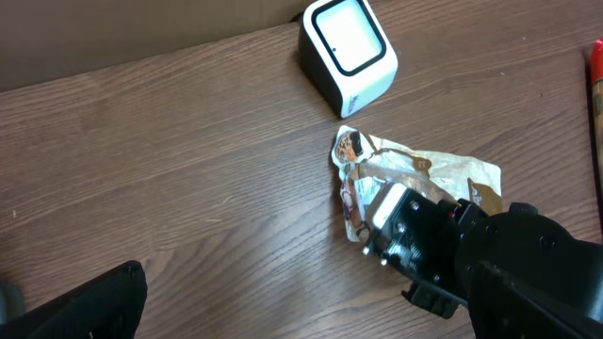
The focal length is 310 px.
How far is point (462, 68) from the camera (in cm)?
45.1
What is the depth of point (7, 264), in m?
0.323
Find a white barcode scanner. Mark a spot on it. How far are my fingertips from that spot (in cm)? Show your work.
Where the fingertips would meet: at (300, 278), depth ~ 9.5 cm
White barcode scanner: at (349, 59), depth ~ 35.2 cm
Ahead = object depth - fingertip depth = 35.2 - 9.5 = 25.7 cm
Right of the fingertips ~ 5.4 cm
Down from the fingertips ~ -16.1 cm
Distance = sqrt(ahead**2 + right**2 + down**2) = sqrt(25.7**2 + 5.4**2 + (-16.1)**2) = 30.8 cm
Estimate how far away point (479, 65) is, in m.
0.456
